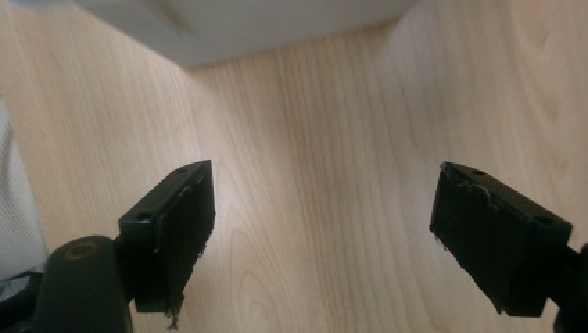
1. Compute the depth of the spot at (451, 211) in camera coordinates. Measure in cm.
~8.8 centimetres
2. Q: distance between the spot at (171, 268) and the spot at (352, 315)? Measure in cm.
~17.5 centimetres
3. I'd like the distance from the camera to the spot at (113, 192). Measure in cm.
~19.8 centimetres
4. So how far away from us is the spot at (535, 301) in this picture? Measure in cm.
~6.8 centimetres
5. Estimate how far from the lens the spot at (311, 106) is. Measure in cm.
~19.6 centimetres
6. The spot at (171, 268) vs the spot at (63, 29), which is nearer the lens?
the spot at (171, 268)
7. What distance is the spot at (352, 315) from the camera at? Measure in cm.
~20.9 centimetres
